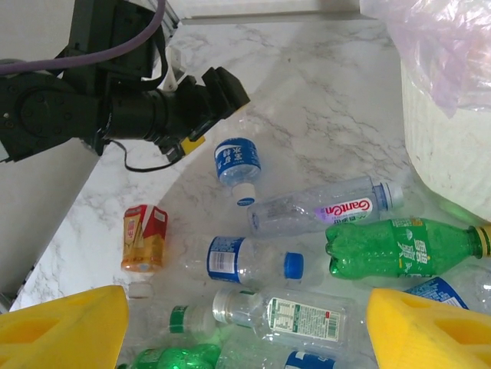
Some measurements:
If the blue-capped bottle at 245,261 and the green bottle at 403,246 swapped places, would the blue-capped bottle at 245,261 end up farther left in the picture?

no

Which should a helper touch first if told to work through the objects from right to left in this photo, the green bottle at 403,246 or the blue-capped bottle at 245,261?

the green bottle

